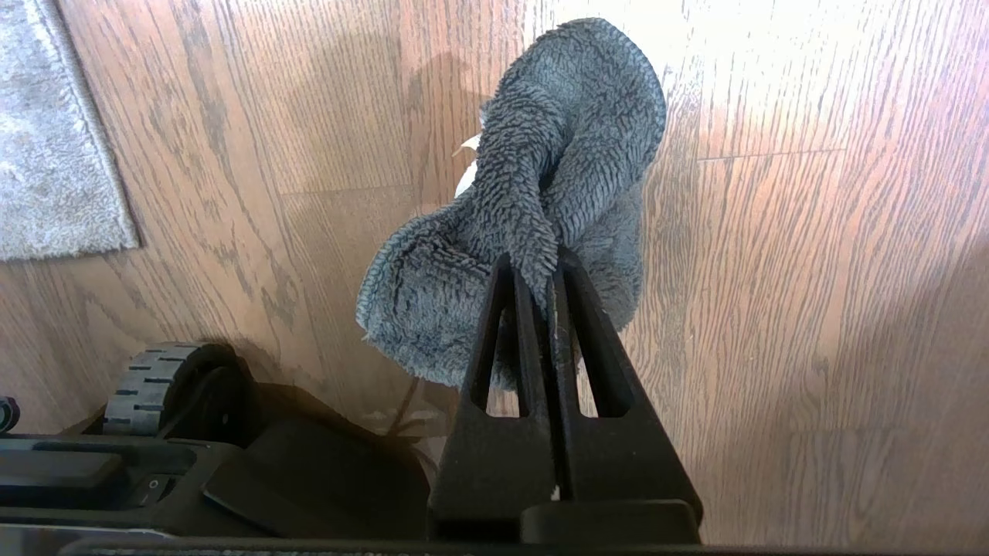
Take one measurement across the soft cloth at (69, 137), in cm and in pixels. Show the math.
Actual span ≈ 19.2 cm
Opposite edges: (69, 38), (69, 254)
Span in pixels = 254 - 38 = 216 px
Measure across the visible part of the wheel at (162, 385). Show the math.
Actual span ≈ 6.3 cm
Opposite edges: (137, 355), (181, 407)
Span in pixels = sqrt((181 - 137)^2 + (407 - 355)^2) = 68 px
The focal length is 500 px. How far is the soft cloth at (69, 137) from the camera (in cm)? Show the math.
Distance from the camera = focal length * actual span / span in pixels = 500 * 19.2 / 216 = 44.4 cm
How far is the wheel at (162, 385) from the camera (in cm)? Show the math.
Distance from the camera = focal length * actual span / span in pixels = 500 * 6.3 / 68 = 46.3 cm
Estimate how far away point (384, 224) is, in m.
0.475
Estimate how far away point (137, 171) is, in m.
0.464
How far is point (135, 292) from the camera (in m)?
0.517
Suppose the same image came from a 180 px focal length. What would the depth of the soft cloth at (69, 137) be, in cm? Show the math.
Distance from the camera = focal length * actual span / span in pixels = 180 * 19.2 / 216 = 16.0 cm
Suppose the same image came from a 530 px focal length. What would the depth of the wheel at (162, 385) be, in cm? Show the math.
Distance from the camera = focal length * actual span / span in pixels = 530 * 6.3 / 68 = 49.1 cm
